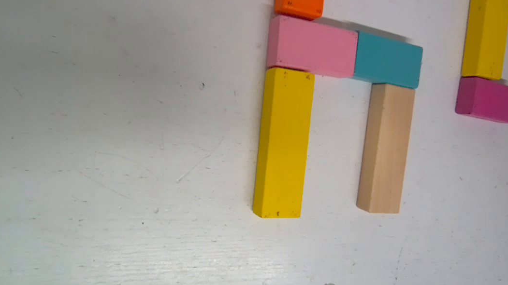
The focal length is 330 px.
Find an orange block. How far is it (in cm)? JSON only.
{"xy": [307, 8], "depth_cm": 20.2}
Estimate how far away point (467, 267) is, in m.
0.30
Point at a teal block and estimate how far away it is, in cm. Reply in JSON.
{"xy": [388, 61], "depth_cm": 22.6}
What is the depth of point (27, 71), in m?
0.17
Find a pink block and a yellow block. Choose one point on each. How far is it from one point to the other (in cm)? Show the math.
Pink block: pixel (311, 47), depth ≈ 20.3 cm
Yellow block: pixel (285, 111), depth ≈ 20.3 cm
Gap in the image plane ≈ 4.1 cm
Depth gap = 20.3 − 20.3 = 0.0 cm
Straight-line distance = √(gap in the image plane² + depth gap²) = √(4.1² + 0.0²) = 4.1 cm
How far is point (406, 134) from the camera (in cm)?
24.0
